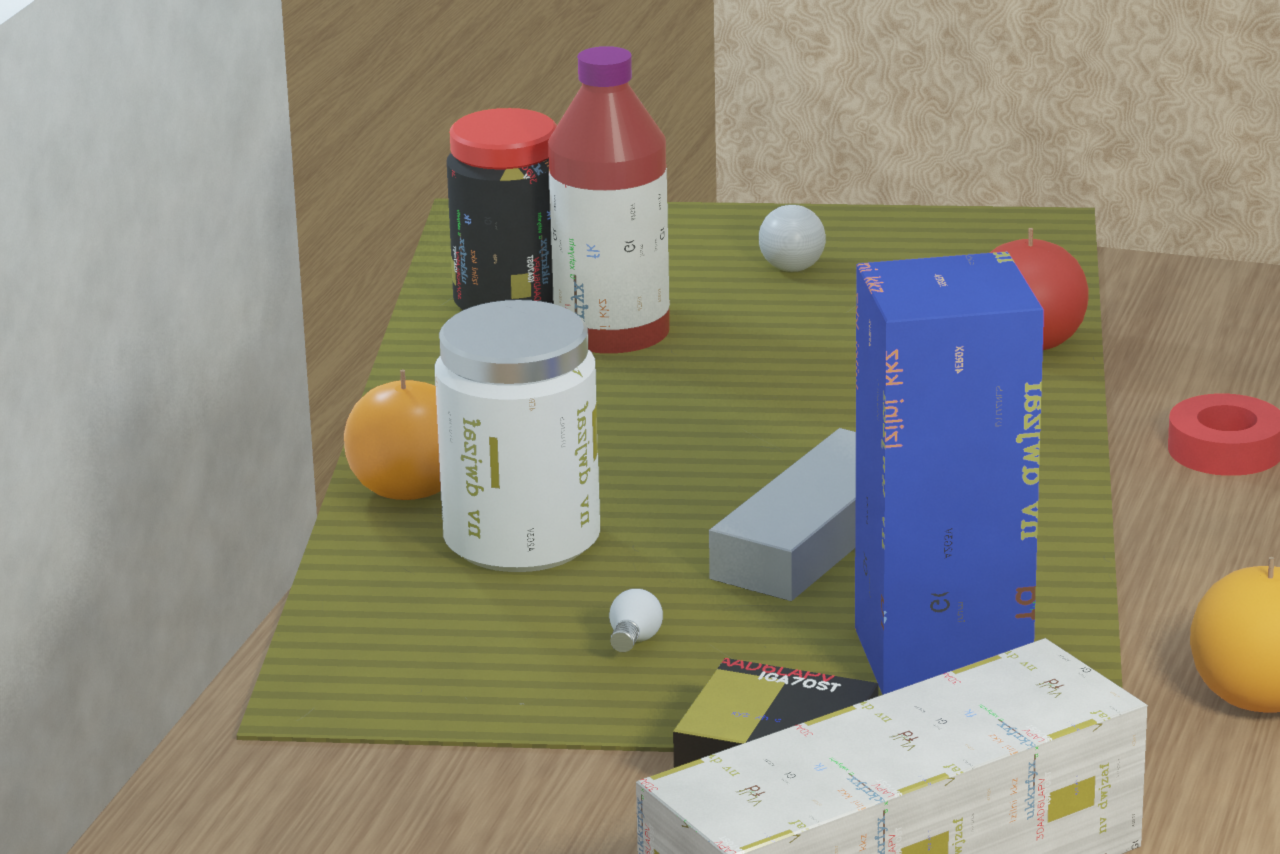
Distance from camera: which is greater, the jar located at (500, 207) or the box located at (945, 463)? The jar is the farther one.
If I drew a straight line from the jar located at (500, 207) to the block located at (791, 524), how long would it be? Around 0.3 m.
Is the point at (904, 295) or the point at (1046, 344) the nearer one? That would be the point at (904, 295).
Which one is closer to the lens, the block located at (791, 524) or the point at (454, 283), in this image? It's the block located at (791, 524).
Please tell me the depth of the point at (616, 313) as seen from the camera. I'd say 2.1 m.
Where along the depth axis is the point at (1017, 406), counting from the camera? It's about 1.7 m away.
